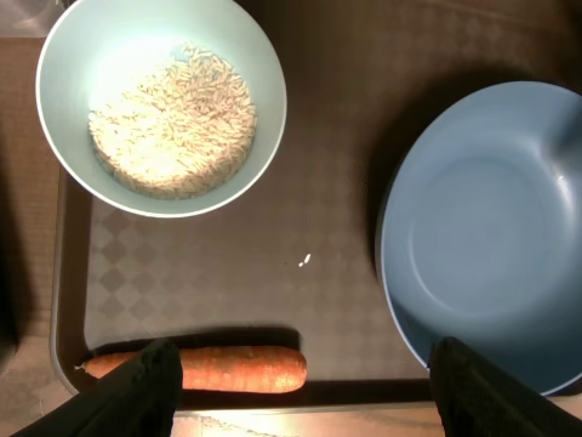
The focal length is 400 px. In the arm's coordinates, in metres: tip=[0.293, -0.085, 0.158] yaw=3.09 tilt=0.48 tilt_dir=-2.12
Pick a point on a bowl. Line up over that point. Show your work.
Bowl: pixel (114, 37)
Where the gripper would land: (239, 262)
Gap right in the image ≈ -0.070 m
Gap up in the image ≈ 0.127 m
Image right, in the arm's axes = (cos(yaw), sin(yaw)) = (cos(3.09), sin(3.09)) = (-0.999, 0.052)
Image up, in the arm's axes = (-sin(yaw), cos(yaw)) = (-0.052, -0.999)
Move = gap right × image right + gap up × image up = -0.070 × (-0.999, 0.052) + 0.127 × (-0.052, -0.999) = (0.063, -0.131) m
New position = tip + move = (0.293, -0.085) + (0.063, -0.131) = (0.356, -0.216) m
Length of the move = √(0.063² + (-0.131)²) = 0.145 m
Lined up already (within 0.02 m)? 0.145 ≥ 0.02, so no
